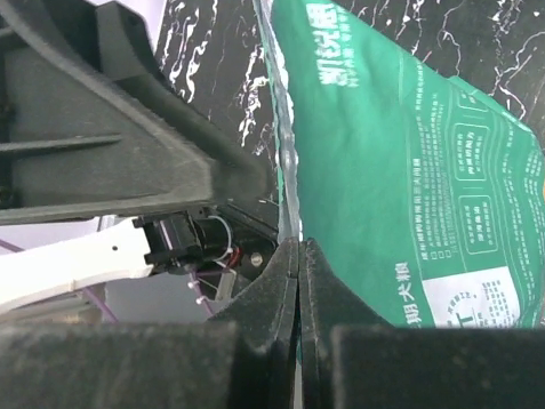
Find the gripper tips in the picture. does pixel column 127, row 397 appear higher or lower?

In the picture, pixel column 127, row 397 appears lower than the gripper tips.

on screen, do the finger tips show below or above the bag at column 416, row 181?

The finger tips appear below the bag at column 416, row 181 in the photo.

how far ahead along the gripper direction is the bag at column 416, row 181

Something like 4 centimeters.

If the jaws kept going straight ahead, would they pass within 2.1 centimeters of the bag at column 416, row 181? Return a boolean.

False

